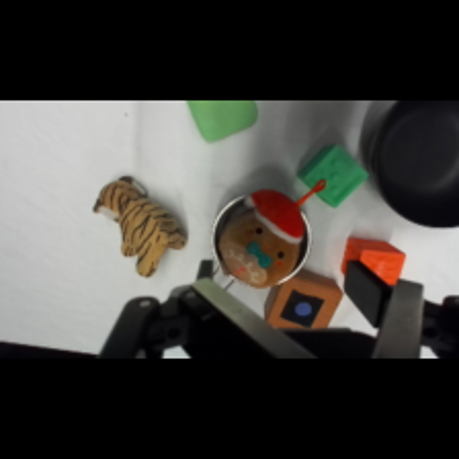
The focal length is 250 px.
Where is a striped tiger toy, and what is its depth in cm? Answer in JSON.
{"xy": [148, 230], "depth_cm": 31.5}
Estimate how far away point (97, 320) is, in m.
0.448
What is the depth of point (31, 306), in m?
0.451
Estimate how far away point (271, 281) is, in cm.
31.3
